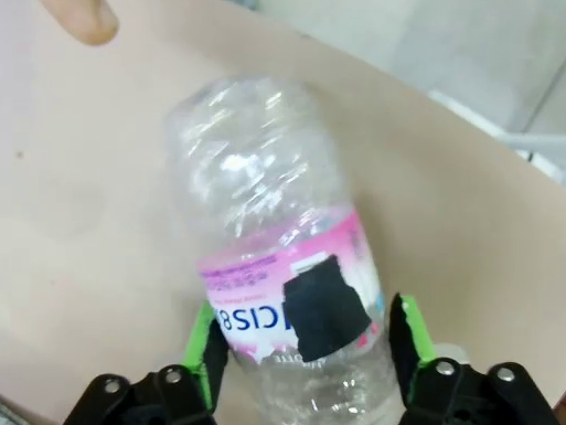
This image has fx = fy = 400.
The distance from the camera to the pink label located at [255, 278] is 10.3cm.
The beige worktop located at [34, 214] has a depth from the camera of 15.7cm.
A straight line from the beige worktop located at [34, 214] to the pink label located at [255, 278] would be 11.7cm long.
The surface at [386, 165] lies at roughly 14.5cm from the camera.
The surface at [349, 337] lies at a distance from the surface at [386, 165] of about 6.7cm.
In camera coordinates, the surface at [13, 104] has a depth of 14.9cm.
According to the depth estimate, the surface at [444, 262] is 15.0cm from the camera.
